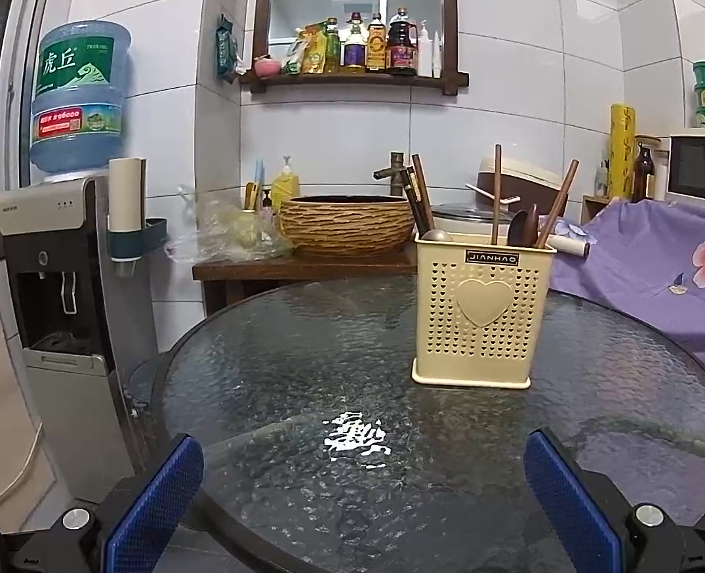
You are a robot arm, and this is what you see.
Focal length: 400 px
Range to pixel x=560, y=201? -> 40 cm.
Where along the depth axis is pixel x=452, y=114, counting from the camera? -> 131 cm.
Tell me how far into the scene pixel x=354, y=10 sits, measured from the camera. -> 121 cm.
Out of pixel x=267, y=286 and pixel x=585, y=70, which is closer in? -> Pixel x=267, y=286.
